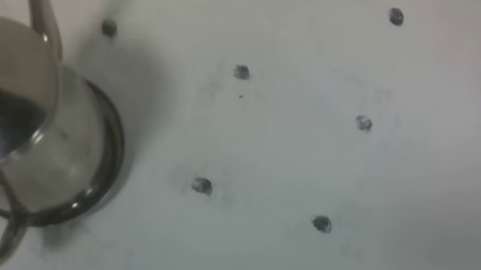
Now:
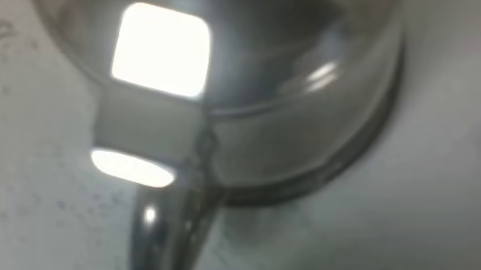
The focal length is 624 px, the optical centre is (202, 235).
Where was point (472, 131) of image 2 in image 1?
[165, 174]
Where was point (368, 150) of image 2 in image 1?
[114, 190]
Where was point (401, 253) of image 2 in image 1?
[136, 241]
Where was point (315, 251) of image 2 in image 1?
[92, 246]
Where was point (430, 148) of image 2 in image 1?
[145, 185]
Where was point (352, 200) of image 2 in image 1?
[109, 217]
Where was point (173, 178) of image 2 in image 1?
out of view
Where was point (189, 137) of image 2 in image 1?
out of view
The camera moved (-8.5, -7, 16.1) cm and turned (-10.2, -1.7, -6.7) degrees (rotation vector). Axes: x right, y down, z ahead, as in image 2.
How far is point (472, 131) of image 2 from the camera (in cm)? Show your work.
Same point in image 1: (165, 174)
Lens distortion: small
Without the rotation = (165, 174) rotated by (10.2, 1.7, 6.7) degrees = (197, 56)
Disparity in x = 197 − 472 = -275 px
Pixels from centre = 197 − 202 = -5 px
Depth = (focal length × move right − pixels from centre × move ahead) / disparity = (624 × (-8.5) − (-5) × 16.1) / (-275) = (-5304 − (-80.5)) / (-275) = -5223.5 / (-275) = 19.0 cm
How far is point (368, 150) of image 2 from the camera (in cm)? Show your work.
Same point in image 1: (114, 190)
Lens distortion: small
Without the rotation = (114, 190) rotated by (10.2, 1.7, 6.7) degrees = (143, 67)
Disparity in x = 143 − 368 = -225 px
Pixels from centre = 143 − 202 = -59 px
Depth = (focal length × move right − pixels from centre × move ahead) / disparity = (624 × (-8.5) − (-59) × 16.1) / (-225) = (-5304 − (-949.9)) / (-225) = -4354.1 / (-225) = 19.4 cm
